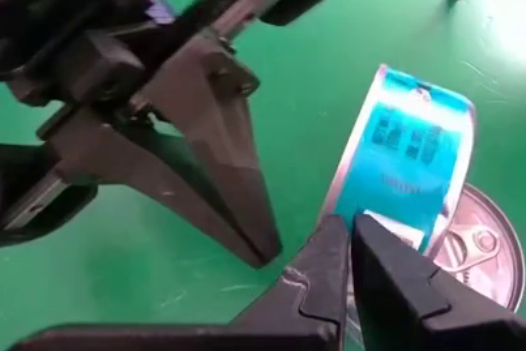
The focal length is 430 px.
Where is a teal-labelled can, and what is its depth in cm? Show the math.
Pixel: (402, 168)
Edges: (350, 139), (464, 183)
Size in the image = √((464 - 350)² + (183 - 139)²) = 122 px
Real size ≈ 3.5 cm
Distance from the camera = focal length × real size / size in the image = 430 × 3.5 / 122 = 12.3 cm
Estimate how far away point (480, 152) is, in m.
0.251
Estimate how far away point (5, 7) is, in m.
0.106
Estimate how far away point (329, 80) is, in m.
0.289
